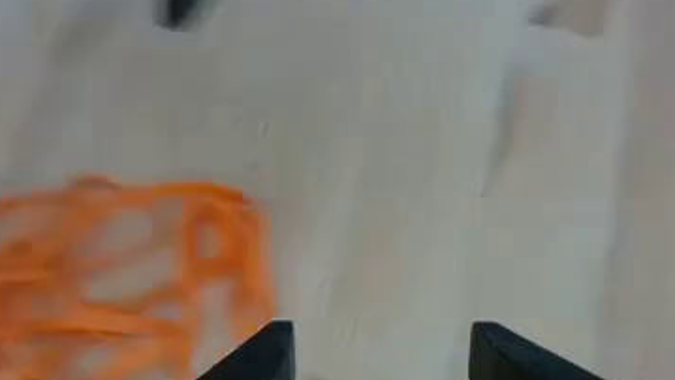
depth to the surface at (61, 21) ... 24 cm.
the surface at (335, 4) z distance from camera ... 24 cm.
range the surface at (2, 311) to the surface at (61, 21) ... 11 cm.
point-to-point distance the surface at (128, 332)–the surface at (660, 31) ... 23 cm.
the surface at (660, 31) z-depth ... 24 cm.
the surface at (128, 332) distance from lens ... 19 cm.
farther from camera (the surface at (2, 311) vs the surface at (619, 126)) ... The surface at (619, 126).
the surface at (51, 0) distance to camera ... 24 cm.
